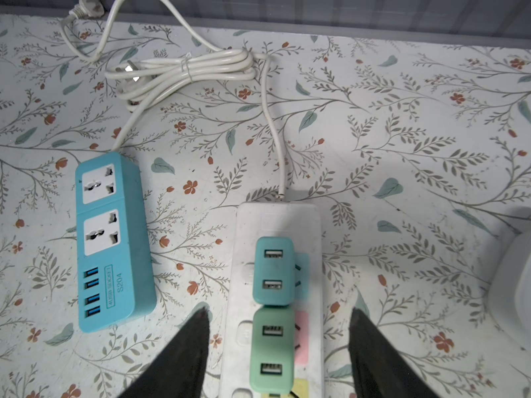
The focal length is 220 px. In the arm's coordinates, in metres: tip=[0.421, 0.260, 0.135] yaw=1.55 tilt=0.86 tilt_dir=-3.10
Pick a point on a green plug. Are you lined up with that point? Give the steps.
Green plug: pixel (272, 348)
Where the gripper would land if lowered vertically: (282, 312)
Error right in the image ~ -0.007 m
Error up in the image ~ -0.018 m
Image right, in the arm's axes = (cos(yaw), sin(yaw)) = (cos(1.55), sin(1.55)) = (0.021, 1.000)
Image up, in the arm's axes = (-sin(yaw), cos(yaw)) = (-1.000, 0.021)
Move = error right * image right + error up * image up = -0.007 * (0.021, 1.000) + (-0.018) * (-1.000, 0.021) = (0.018, -0.007) m
Goal = tip + move = (0.421, 0.260) + (0.018, -0.007) = (0.439, 0.253) m
Length of the move = sqrt(0.018**2 + (-0.007)**2) = 0.019 m
Lined up (within 0.02 m)? 0.019 < 0.02, so yes
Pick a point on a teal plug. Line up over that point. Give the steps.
Teal plug: pixel (272, 272)
Where the gripper would land if lowered vertically: (282, 312)
Error right in the image ~ -0.006 m
Error up in the image ~ 0.022 m
Image right, in the arm's axes = (cos(yaw), sin(yaw)) = (cos(1.55), sin(1.55)) = (0.021, 1.000)
Image up, in the arm's axes = (-sin(yaw), cos(yaw)) = (-1.000, 0.021)
Move = error right * image right + error up * image up = -0.006 * (0.021, 1.000) + 0.022 * (-1.000, 0.021) = (-0.022, -0.006) m
Goal = tip + move = (0.421, 0.260) + (-0.022, -0.006) = (0.399, 0.254) m
Length of the move = sqrt((-0.022)**2 + (-0.006)**2) = 0.023 m
Lined up to begin with (within 0.02 m)? 0.023 >= 0.02, so no
